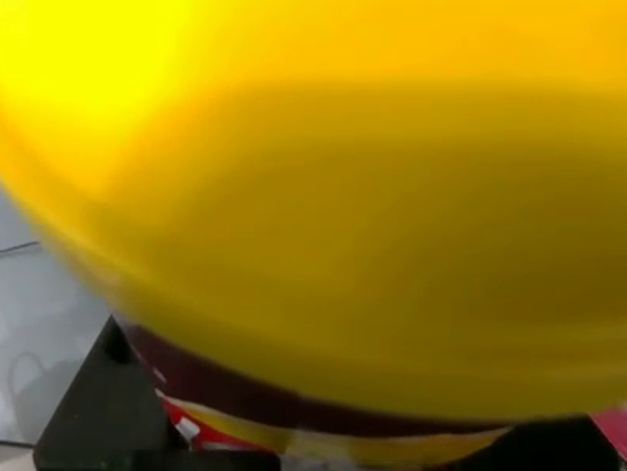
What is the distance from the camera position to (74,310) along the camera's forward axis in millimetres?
1217

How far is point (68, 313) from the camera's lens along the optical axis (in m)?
1.21

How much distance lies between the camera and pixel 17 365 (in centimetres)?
113.8

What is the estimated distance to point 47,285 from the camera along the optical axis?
1.24m

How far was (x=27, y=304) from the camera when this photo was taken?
120.8 centimetres

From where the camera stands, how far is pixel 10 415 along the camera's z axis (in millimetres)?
1088
